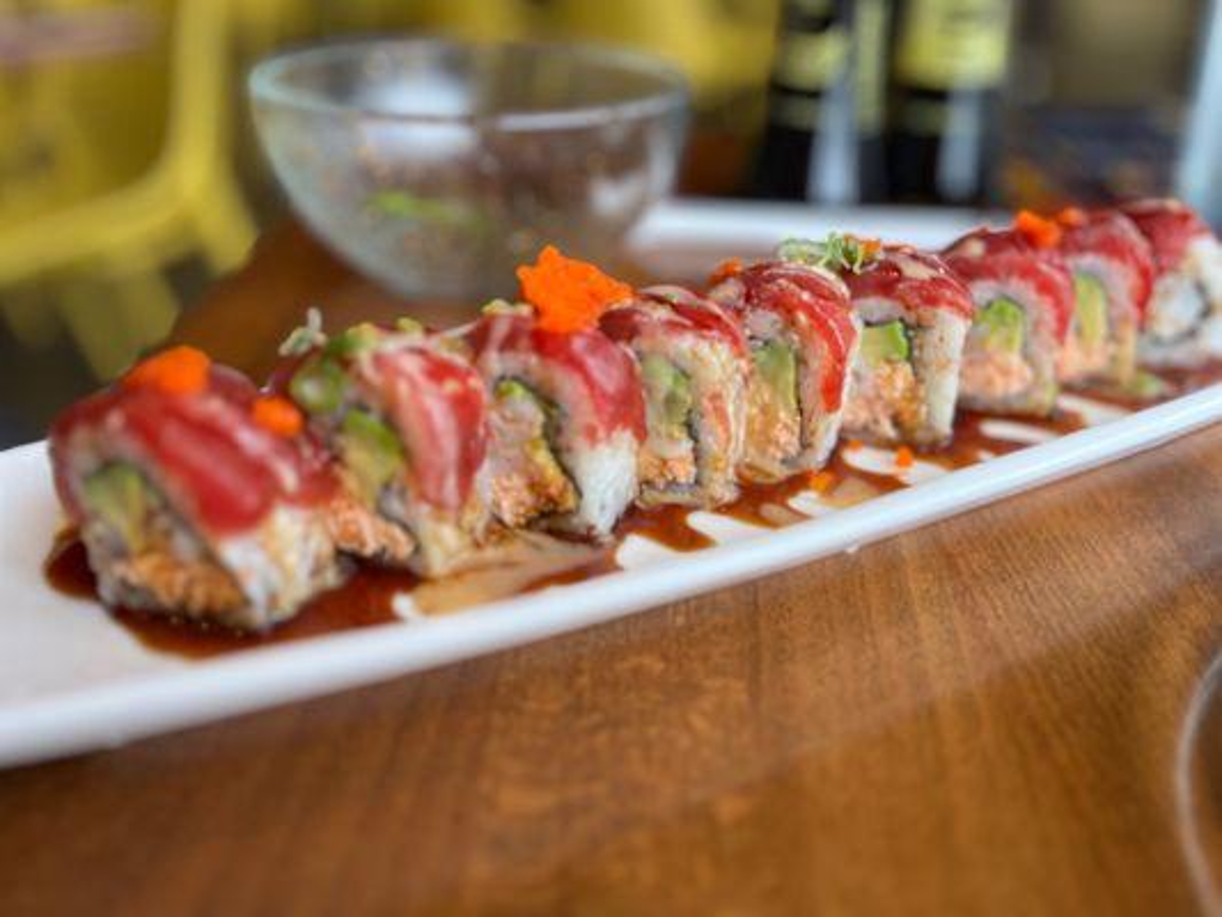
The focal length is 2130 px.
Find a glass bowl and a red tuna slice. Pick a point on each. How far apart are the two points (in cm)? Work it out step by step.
Glass bowl: pixel (466, 154), depth ~ 54.7 cm
Red tuna slice: pixel (576, 361), depth ~ 39.8 cm
Gap in the image plane ~ 6.7 cm
Depth gap = 54.7 - 39.8 = 14.9 cm
Straight-line distance = sqrt(gap in the image plane**2 + depth gap**2) = sqrt(6.7**2 + 14.9**2) = 16.3 cm
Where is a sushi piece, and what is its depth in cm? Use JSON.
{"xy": [560, 402], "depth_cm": 40.1}
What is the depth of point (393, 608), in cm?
38.2
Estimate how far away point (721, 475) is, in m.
0.426
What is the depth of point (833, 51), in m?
0.663
